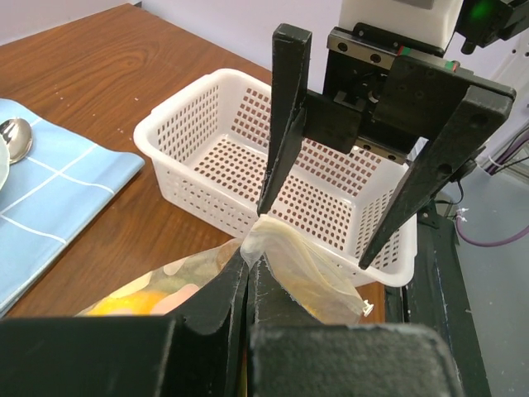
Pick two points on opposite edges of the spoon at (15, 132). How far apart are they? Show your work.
True span ≈ 4.9 cm
Endpoints: (11, 119), (24, 156)
Span in the image = sqrt((24 - 11)^2 + (156 - 119)^2) = 39 px
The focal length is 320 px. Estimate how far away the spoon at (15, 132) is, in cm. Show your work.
Distance from the camera = focal length * true span / span in the image = 320 * 4.9 / 39 = 40.2 cm
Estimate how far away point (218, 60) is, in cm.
75.4
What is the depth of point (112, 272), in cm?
34.3
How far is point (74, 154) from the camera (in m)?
0.422
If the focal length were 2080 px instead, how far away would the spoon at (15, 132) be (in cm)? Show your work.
Distance from the camera = focal length * true span / span in the image = 2080 * 4.9 / 39 = 261.3 cm
